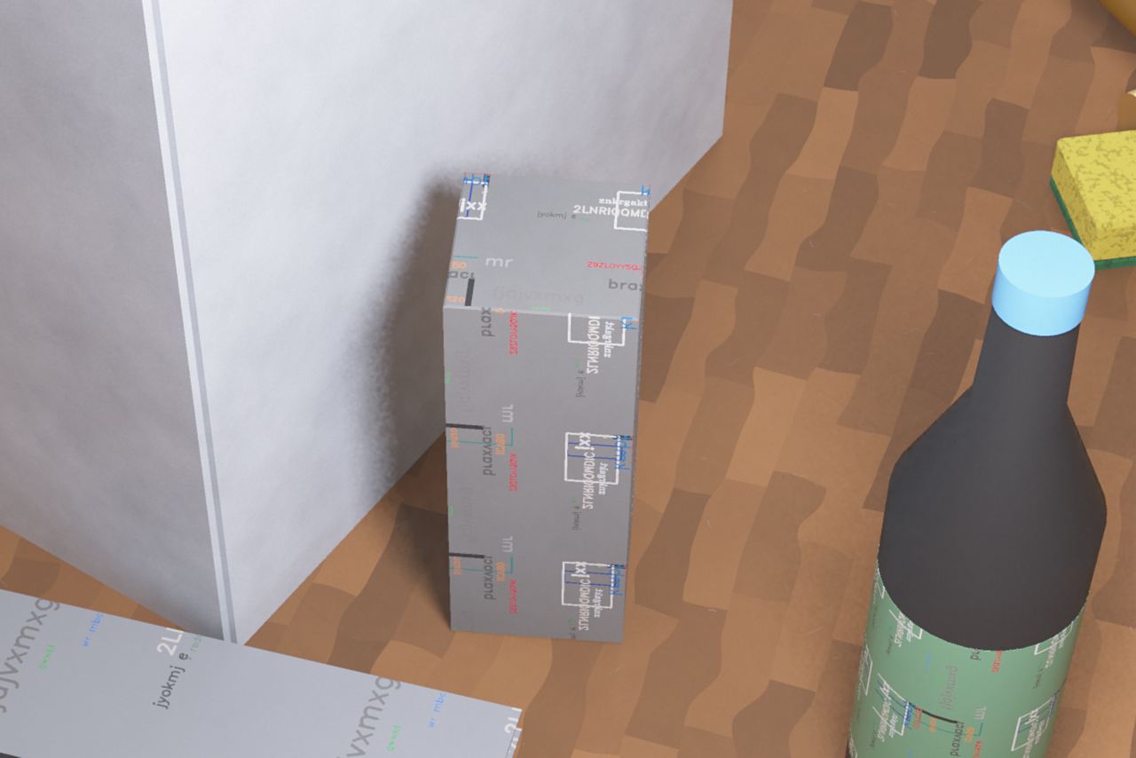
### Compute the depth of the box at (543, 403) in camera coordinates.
1.001 m.

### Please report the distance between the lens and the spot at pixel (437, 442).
1.181 m.

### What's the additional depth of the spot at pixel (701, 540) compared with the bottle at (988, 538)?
0.259 m.

